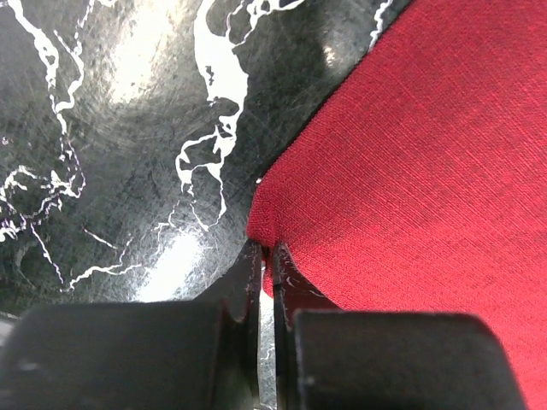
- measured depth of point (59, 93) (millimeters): 114
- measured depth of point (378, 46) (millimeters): 106
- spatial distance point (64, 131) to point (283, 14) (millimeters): 88
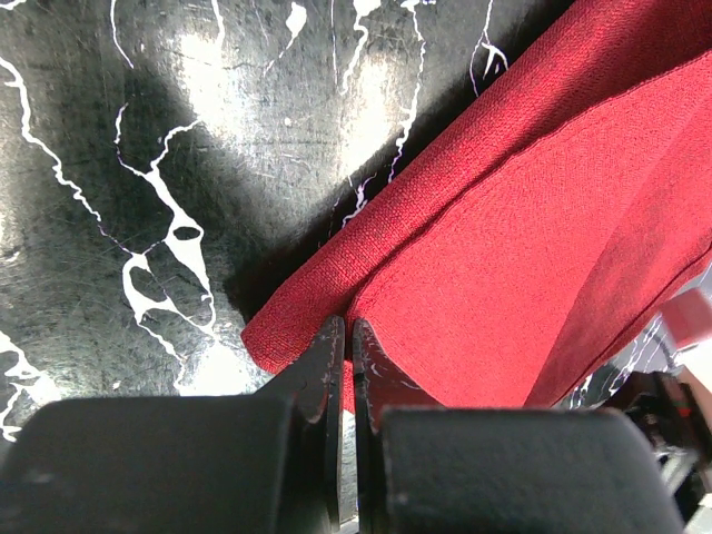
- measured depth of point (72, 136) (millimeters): 102
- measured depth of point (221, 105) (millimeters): 114
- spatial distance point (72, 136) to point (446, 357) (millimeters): 162
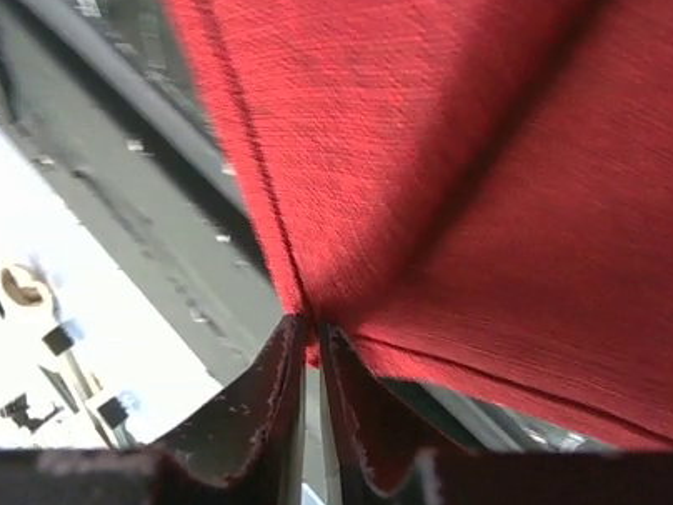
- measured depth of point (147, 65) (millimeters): 188
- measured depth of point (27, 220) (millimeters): 494
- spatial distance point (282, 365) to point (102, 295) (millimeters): 355
